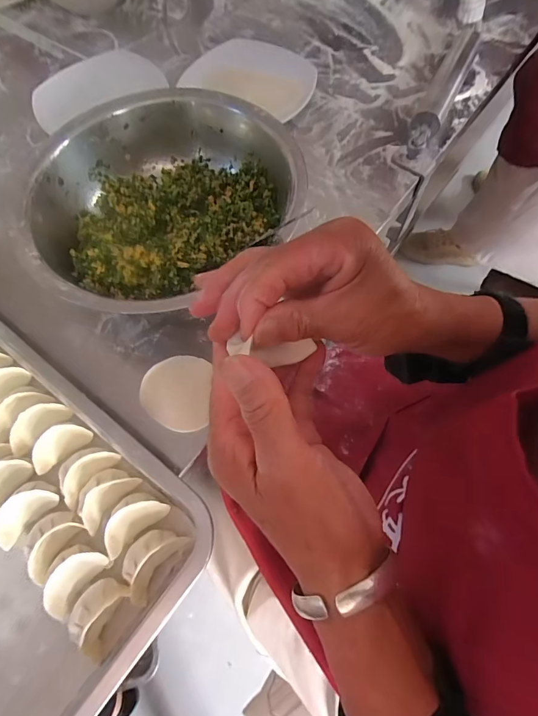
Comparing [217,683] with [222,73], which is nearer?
[222,73]

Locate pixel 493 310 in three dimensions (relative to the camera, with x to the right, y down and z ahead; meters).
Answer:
(0.141, -0.030, 0.240)

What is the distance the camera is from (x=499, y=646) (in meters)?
0.162

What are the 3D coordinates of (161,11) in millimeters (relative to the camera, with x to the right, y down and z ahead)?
(-189, -612, 668)

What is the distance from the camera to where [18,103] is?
1.896 ft

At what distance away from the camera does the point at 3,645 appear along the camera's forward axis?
310mm

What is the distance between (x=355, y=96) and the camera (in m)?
0.539

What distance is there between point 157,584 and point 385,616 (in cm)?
20.4

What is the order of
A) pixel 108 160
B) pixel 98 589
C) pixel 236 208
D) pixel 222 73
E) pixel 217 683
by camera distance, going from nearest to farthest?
pixel 98 589 → pixel 236 208 → pixel 108 160 → pixel 222 73 → pixel 217 683

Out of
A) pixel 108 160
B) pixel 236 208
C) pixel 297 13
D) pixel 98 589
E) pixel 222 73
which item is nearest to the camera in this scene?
pixel 98 589

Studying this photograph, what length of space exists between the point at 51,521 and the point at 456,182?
4.726 ft

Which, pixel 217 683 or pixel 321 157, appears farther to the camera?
pixel 217 683

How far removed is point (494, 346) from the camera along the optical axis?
24.4 cm

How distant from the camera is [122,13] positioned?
26.33 inches

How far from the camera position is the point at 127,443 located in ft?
1.047

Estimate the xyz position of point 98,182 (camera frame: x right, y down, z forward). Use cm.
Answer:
(-20.4, -21.2, 45.9)

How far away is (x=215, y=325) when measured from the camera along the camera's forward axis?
0.210m

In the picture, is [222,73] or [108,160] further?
[222,73]

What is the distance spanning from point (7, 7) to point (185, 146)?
0.610 metres

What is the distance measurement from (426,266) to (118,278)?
41.52 inches

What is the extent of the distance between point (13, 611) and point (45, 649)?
0.042 meters

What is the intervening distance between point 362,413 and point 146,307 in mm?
245

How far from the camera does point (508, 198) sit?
83.5 centimetres
